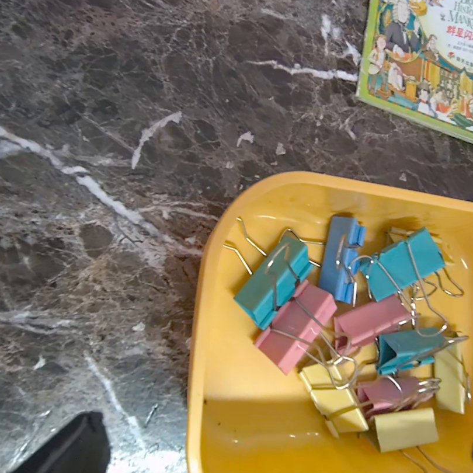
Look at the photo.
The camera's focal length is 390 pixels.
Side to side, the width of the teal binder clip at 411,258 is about 0.03m.
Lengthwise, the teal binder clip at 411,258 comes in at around 0.05m.
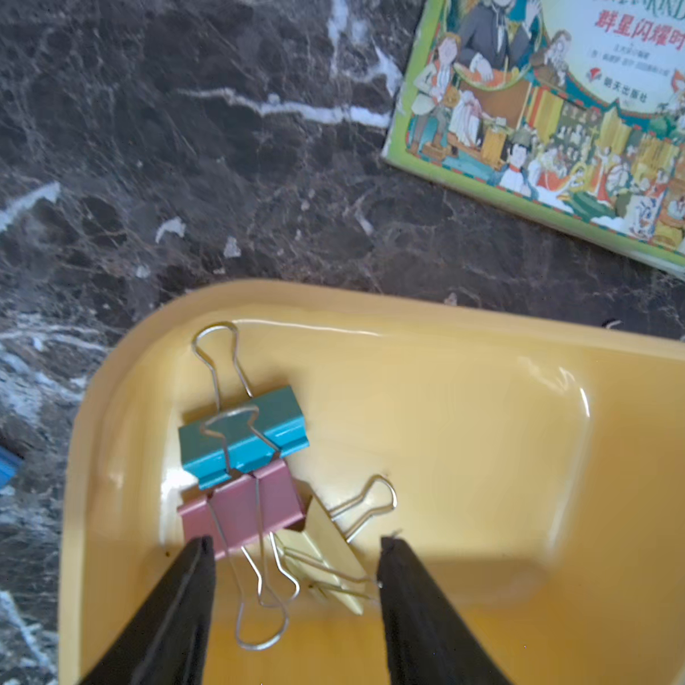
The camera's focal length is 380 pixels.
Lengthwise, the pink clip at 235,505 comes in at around 0.05m.
